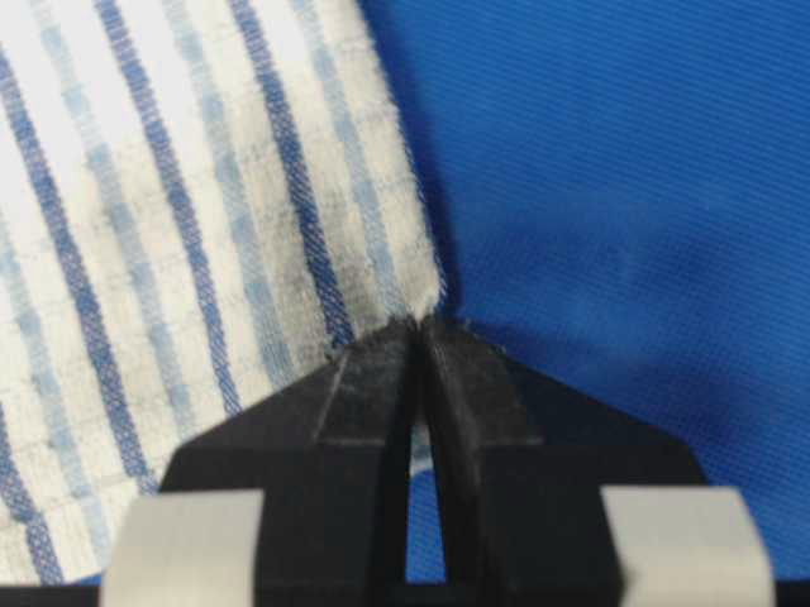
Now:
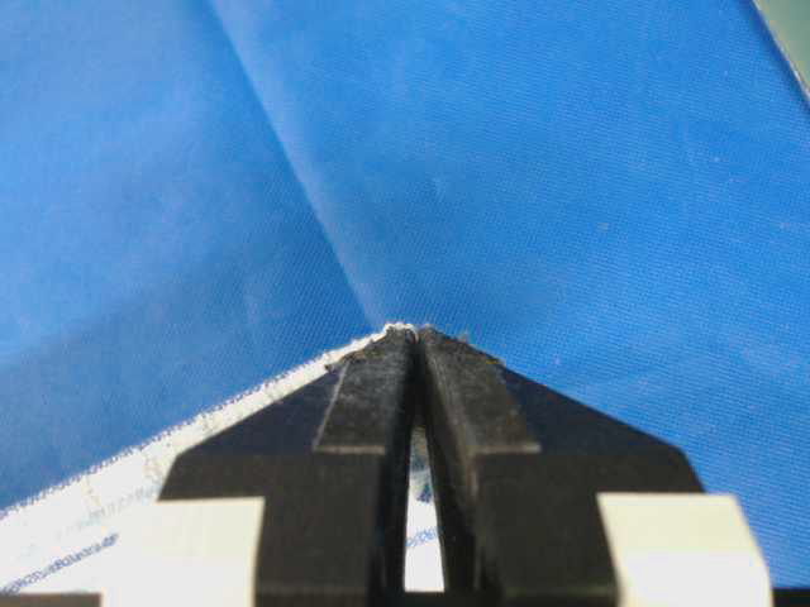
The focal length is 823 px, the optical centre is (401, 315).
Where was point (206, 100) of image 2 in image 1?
out of view
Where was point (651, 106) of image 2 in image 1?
out of view
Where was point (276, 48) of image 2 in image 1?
out of view
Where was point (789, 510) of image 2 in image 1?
out of view
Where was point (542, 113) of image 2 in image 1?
out of view
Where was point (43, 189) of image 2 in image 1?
out of view
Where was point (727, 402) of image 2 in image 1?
out of view
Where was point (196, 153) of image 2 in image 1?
out of view
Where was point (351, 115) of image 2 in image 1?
out of view
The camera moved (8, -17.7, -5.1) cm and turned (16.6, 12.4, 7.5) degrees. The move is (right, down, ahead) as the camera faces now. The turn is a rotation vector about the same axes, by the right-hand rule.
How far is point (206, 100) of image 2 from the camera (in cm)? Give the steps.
Match in image 1: out of view, so can't triangulate
Depth ≈ 26.3 cm
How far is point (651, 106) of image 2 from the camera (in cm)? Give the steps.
Match in image 1: out of view, so can't triangulate
Depth ≈ 26.7 cm
